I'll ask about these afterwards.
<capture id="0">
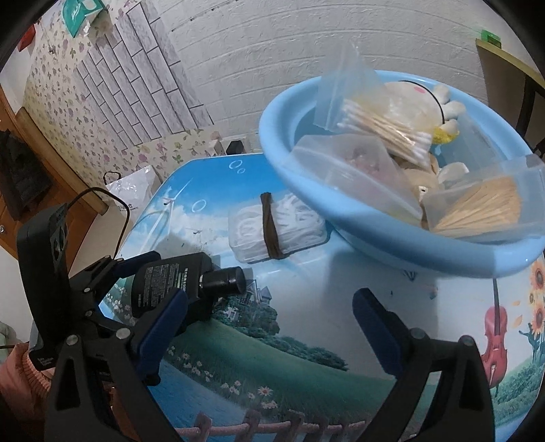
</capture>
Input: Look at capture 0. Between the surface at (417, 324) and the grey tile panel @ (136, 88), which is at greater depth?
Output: the grey tile panel @ (136, 88)
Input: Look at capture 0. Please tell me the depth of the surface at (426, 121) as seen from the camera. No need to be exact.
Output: approx. 12 cm
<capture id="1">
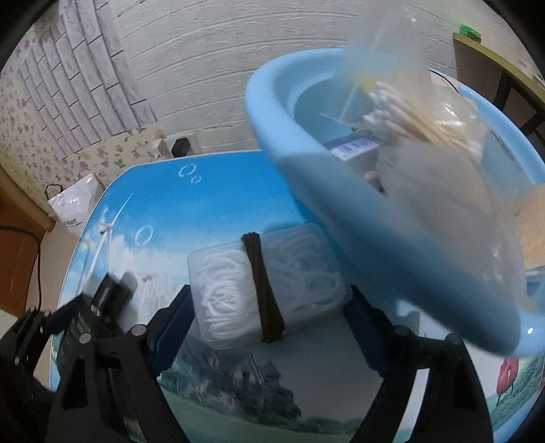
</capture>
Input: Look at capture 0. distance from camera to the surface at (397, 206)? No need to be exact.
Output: approx. 7 cm
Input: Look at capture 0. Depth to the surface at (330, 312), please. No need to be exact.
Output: approx. 14 cm
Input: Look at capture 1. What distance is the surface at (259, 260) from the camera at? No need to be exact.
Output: approx. 10 cm
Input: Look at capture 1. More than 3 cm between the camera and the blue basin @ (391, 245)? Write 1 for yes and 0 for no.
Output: 1
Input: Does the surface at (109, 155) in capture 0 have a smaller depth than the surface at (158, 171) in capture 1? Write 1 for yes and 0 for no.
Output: 0
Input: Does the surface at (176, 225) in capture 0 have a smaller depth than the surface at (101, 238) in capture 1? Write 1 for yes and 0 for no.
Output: 0
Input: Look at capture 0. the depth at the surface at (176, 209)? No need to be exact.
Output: approx. 27 cm
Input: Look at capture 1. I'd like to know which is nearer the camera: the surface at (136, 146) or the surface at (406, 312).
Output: the surface at (406, 312)
